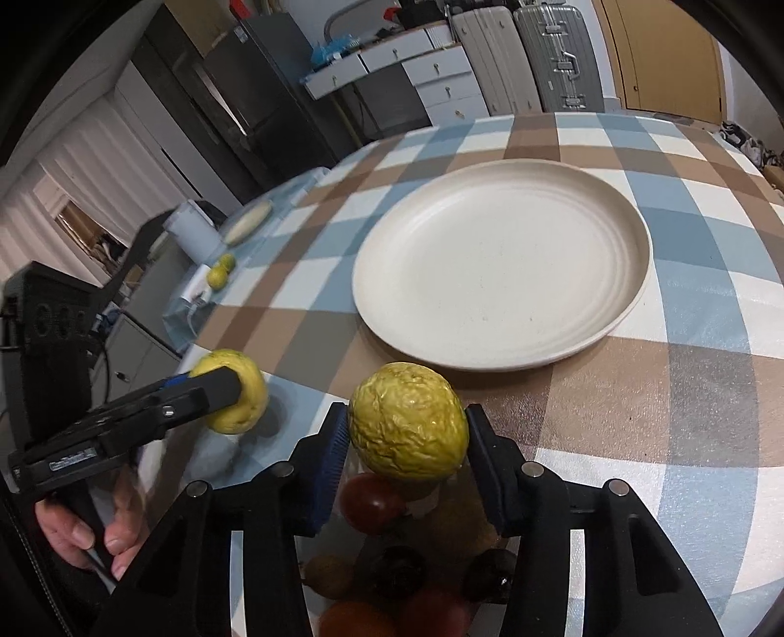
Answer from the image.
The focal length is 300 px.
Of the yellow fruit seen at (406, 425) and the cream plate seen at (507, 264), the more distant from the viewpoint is the cream plate.
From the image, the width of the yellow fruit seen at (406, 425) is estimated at 41 mm.
